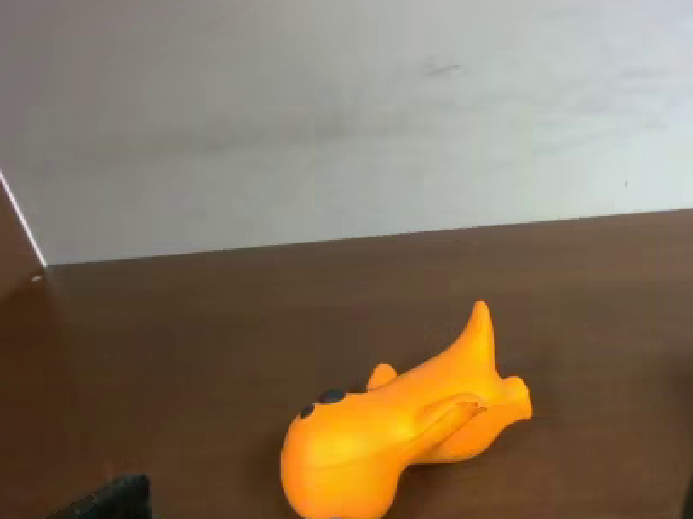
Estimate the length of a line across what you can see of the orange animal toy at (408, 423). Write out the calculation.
True size ≈ 13.0 cm
Opposite edges: (286, 499), (496, 369)
Apparent size = sqrt((496 - 286)^2 + (499 - 369)^2) = 247 px
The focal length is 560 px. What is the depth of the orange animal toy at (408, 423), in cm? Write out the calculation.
Distance from the camera = focal length * true size / apparent size = 560 * 13.0 / 247 = 29.5 cm
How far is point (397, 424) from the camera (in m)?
0.279
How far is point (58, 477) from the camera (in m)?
0.359
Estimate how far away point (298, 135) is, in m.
0.591
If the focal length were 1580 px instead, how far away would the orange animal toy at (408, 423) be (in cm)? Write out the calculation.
Distance from the camera = focal length * true size / apparent size = 1580 * 13.0 / 247 = 83.2 cm
